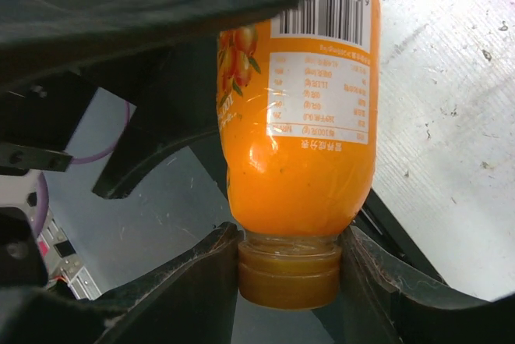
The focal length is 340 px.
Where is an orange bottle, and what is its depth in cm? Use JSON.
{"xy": [297, 97], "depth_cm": 10.3}
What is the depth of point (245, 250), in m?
0.120
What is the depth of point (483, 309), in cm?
4.1
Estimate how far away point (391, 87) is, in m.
0.331
